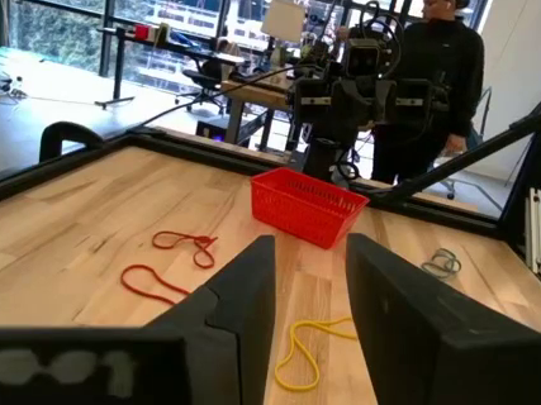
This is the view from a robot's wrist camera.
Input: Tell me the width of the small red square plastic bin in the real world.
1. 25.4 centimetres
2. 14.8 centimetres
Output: 2
